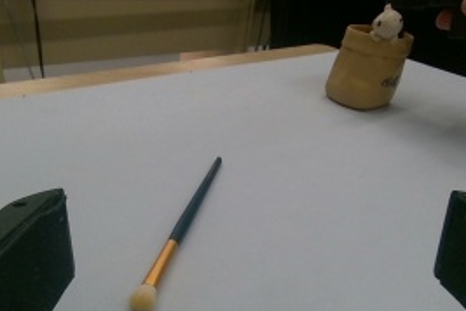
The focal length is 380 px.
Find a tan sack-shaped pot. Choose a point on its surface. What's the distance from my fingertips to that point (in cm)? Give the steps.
Where the fingertips would meet: at (246, 224), depth ≈ 11.4 cm
Tan sack-shaped pot: at (362, 82), depth ≈ 40.9 cm
Ahead = object depth − fingertip depth = 40.9 − 11.4 = 29.5 cm
Right of the fingertips ≈ 15.0 cm
Down from the fingertips ≈ -13.4 cm
Distance = √(ahead² + right² + down²) = √(29.5² + 15.0² + (-13.4)²) = 35.7 cm
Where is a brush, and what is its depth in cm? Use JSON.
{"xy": [143, 297], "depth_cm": 17.9}
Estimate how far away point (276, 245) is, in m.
0.230
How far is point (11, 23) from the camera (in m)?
1.330
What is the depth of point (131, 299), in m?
0.180
